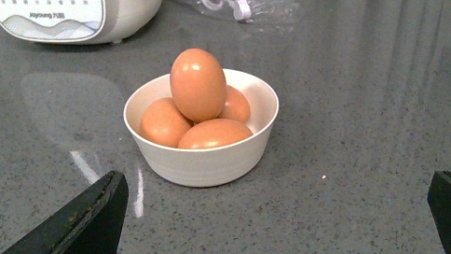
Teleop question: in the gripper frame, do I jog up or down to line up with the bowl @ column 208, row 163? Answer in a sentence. The gripper should go down.
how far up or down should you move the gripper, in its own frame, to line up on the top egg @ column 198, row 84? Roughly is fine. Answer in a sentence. Go 2 inches down.
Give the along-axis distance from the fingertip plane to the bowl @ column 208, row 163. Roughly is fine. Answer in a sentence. I'd say 5 inches.
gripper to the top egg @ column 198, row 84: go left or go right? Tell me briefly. Left for the top egg @ column 198, row 84.
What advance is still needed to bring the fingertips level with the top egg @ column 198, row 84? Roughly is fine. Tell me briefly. Around 6 inches forward.
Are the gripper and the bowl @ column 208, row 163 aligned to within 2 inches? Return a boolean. False
